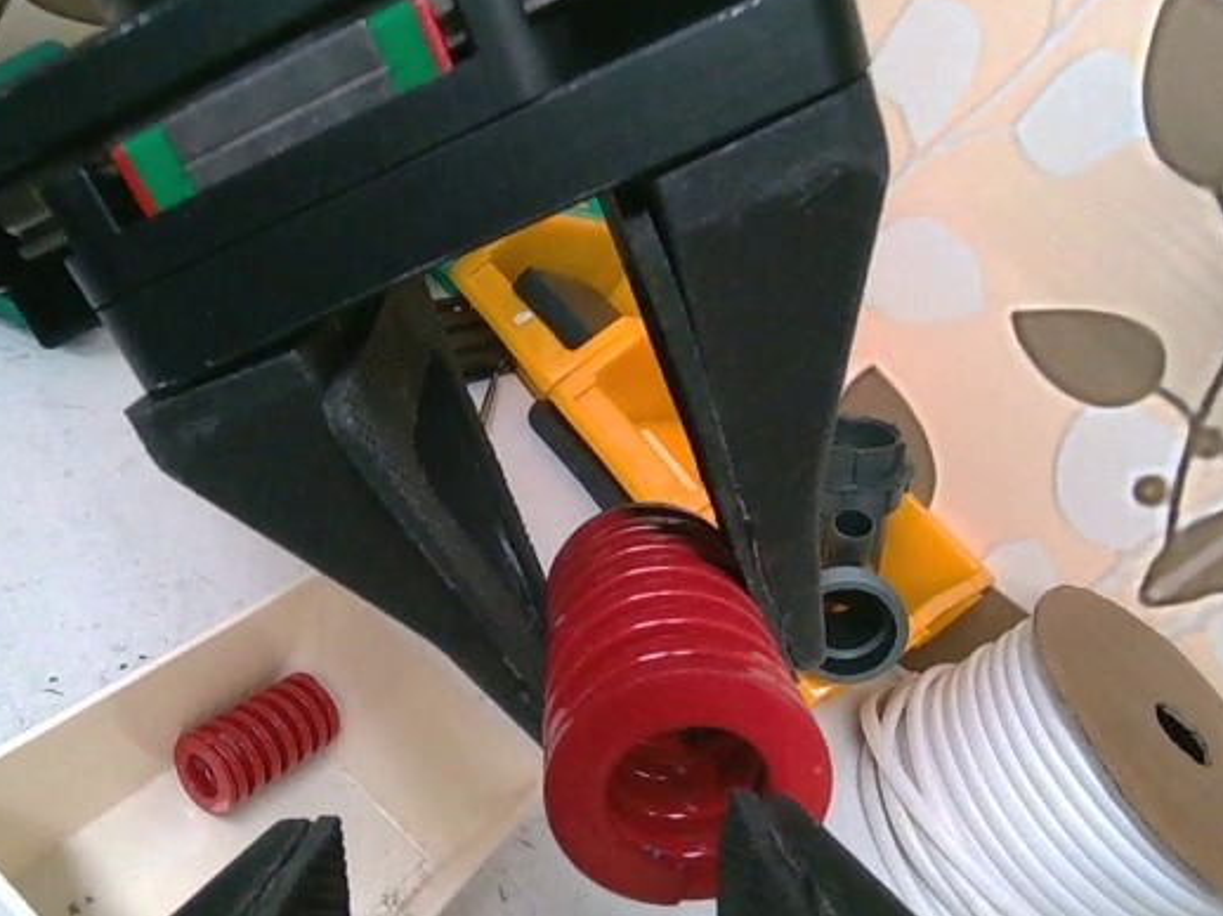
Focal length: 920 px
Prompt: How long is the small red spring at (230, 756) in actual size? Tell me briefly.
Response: I'd say 2.3 inches.

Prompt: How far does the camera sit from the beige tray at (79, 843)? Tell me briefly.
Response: The beige tray at (79, 843) sits about 11.2 inches away.

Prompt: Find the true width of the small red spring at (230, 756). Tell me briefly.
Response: Just about 1.1 inches.

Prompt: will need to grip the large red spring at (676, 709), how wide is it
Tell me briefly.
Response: 1.1 inches wide.

